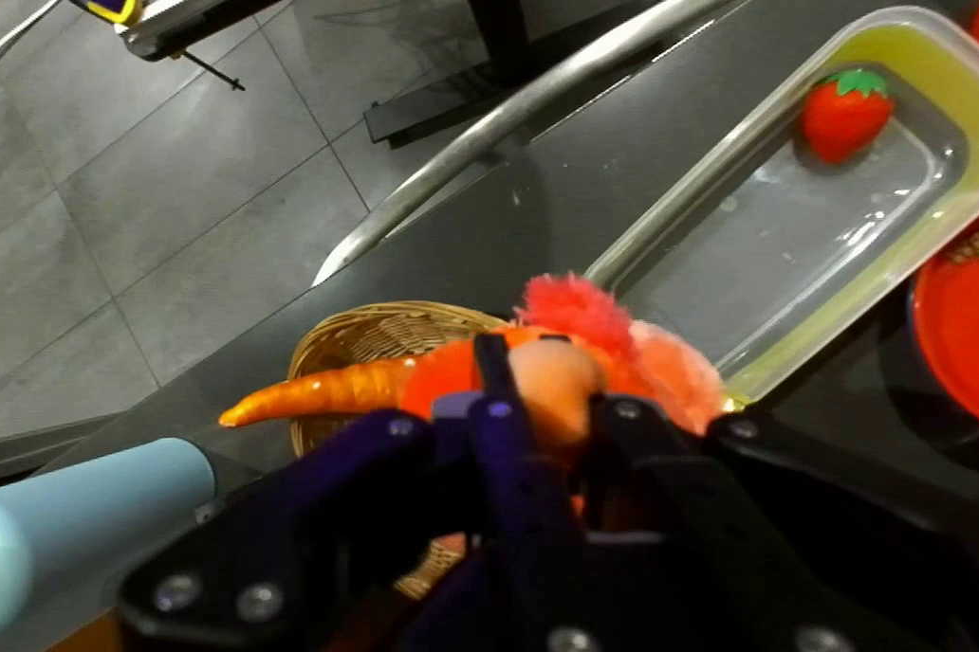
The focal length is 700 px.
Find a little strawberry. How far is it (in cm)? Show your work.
Position in the image: (846, 116)
Endpoints: (816, 84), (872, 140)
Apparent size = √((872 - 816)² + (140 - 84)²) = 79 px
Actual size ≈ 4.4 cm
Distance = focal length × actual size / apparent size = 700 × 4.4 / 79 = 39.0 cm
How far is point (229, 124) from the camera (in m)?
1.509
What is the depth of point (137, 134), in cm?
156.9
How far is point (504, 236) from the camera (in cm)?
47.7
